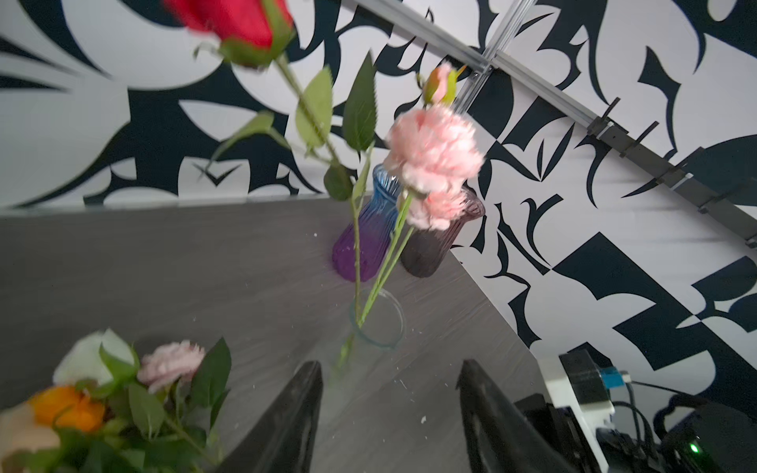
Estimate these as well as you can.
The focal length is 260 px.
Operator: which direction does the fluffy pink bloom seen at x=174, y=360 need to be dragged to reach the ruffled pale pink bloom seen at x=432, y=212, right or left?
Robot: right
Operator: Seen from the wrist camera, is moving the green stem seen at x=172, y=424 toward the ruffled pale pink bloom seen at x=432, y=212 a move to the right or to the left?
Robot: right
Operator: In the image, should the ruffled pale pink bloom seen at x=432, y=212 move up or down to reach the fluffy pink bloom seen at x=174, y=360?
Robot: down
Operator: For reaching the ruffled pale pink bloom seen at x=432, y=212, does the green stem seen at x=172, y=424 go up or down in the picture?
Robot: up
